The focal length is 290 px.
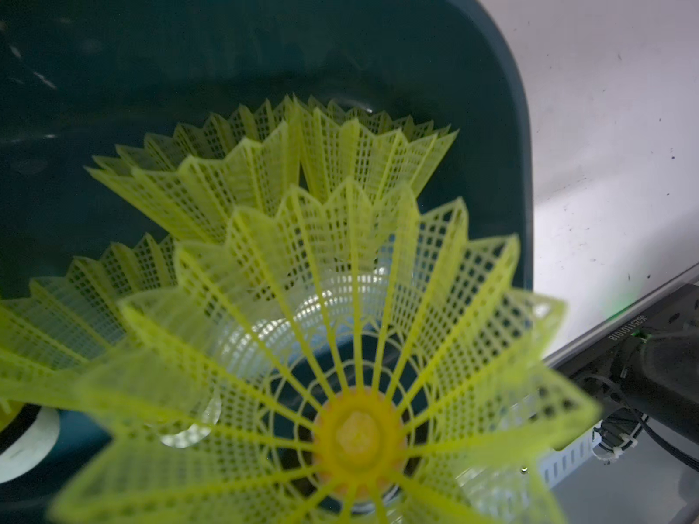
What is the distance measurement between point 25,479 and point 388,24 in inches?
8.39

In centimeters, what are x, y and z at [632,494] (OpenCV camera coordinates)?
(32.1, 24.6, 31.9)

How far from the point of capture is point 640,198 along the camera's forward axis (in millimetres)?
221

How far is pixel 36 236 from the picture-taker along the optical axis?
11.4 cm

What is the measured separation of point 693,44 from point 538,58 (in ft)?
0.509

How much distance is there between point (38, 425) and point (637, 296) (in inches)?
15.45

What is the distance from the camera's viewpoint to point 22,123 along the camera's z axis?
0.346 feet

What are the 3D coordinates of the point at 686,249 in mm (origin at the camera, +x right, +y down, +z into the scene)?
(315, -11, 258)

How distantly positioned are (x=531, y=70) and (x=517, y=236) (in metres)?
0.117

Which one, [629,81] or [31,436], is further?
[629,81]

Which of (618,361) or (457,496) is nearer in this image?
(457,496)

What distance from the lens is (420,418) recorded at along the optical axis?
0.278 feet

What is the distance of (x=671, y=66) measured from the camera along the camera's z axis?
0.201 metres

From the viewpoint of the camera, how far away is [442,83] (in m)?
0.100

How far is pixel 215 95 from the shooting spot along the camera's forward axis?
12.0 centimetres

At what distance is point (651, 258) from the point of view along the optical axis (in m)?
0.242

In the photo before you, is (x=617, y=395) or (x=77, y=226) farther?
(x=617, y=395)
